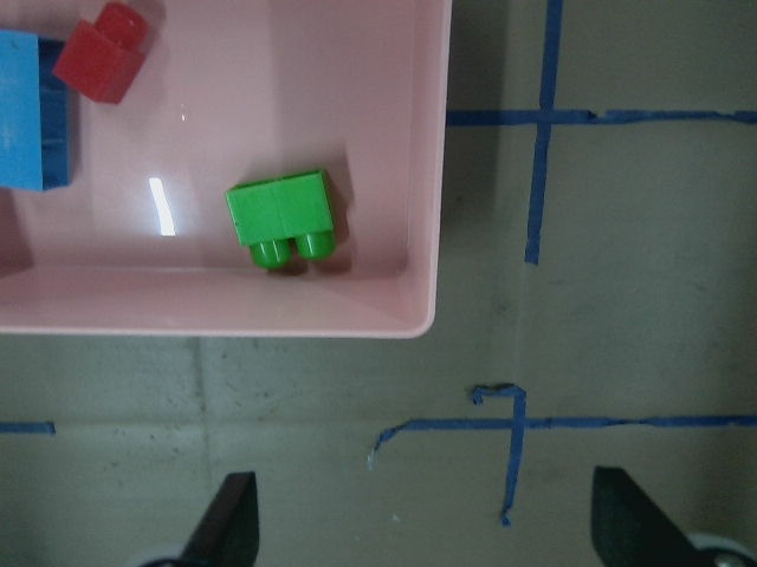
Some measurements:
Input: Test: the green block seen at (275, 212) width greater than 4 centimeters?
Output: yep
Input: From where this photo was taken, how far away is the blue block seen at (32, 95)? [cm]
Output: 33.3 centimeters
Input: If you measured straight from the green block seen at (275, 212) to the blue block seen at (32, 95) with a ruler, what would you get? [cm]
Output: 16.1 centimeters
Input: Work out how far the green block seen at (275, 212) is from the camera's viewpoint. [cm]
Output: 35.8 centimeters
